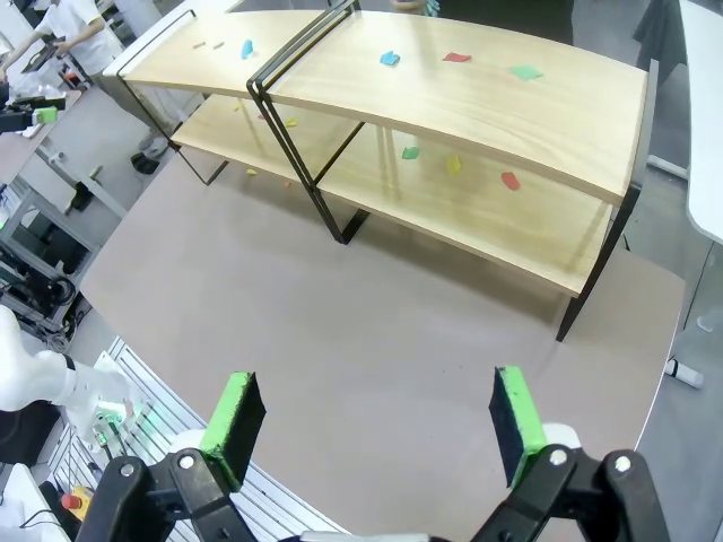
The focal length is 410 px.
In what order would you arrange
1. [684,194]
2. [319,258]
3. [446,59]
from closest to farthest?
[446,59]
[319,258]
[684,194]

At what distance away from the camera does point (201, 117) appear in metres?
0.766

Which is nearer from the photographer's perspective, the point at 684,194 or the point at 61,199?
the point at 684,194

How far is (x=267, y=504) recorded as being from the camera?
689mm

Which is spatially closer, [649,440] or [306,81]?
[306,81]

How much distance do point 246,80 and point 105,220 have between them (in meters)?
2.463

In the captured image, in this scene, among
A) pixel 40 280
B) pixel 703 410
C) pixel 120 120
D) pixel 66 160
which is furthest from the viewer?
pixel 120 120

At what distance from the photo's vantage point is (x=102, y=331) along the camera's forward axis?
1.910 metres

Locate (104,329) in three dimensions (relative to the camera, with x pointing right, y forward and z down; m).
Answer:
(-1.413, 1.918, 0.267)

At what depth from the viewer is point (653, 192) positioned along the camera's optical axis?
5.032ft

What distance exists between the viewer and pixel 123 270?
0.861m

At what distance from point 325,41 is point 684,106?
2.326 m

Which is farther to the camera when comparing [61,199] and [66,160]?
[61,199]

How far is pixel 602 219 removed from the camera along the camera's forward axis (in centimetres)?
45.1

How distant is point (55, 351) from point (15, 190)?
951 millimetres

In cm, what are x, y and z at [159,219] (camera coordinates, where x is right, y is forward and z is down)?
(-49.3, 90.2, -14.7)

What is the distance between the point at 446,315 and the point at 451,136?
0.341m

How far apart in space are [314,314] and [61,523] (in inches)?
32.97

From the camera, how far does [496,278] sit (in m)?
0.626

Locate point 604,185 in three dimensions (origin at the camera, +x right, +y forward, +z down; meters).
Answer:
(0.190, 0.278, -0.074)

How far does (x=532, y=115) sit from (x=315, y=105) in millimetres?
222

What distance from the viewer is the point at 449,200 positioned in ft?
1.714

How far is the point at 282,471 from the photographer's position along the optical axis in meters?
0.576
